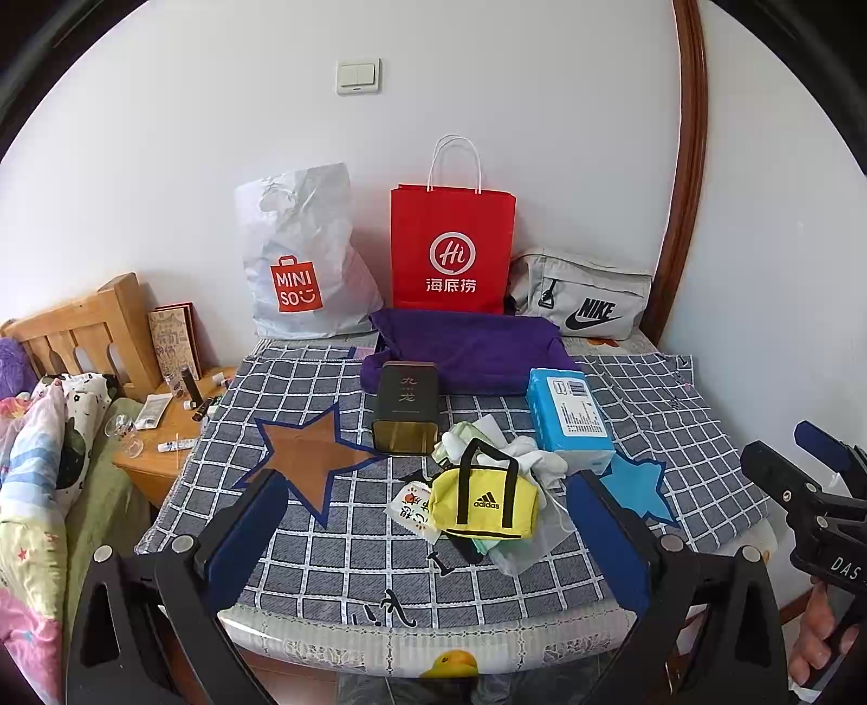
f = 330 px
Suppose the camera were aimed squarely at the wooden nightstand at (163, 429). Which way, left or right, should it pan to center the blue tissue pack at (569, 418)?
Answer: right
Which half of the photo would you search to find the wooden nightstand at (163, 429), left or right?
Answer: left
Which half of the photo, right or left, would you crop off to get rid of the blue tissue pack at (569, 418)?
Answer: right
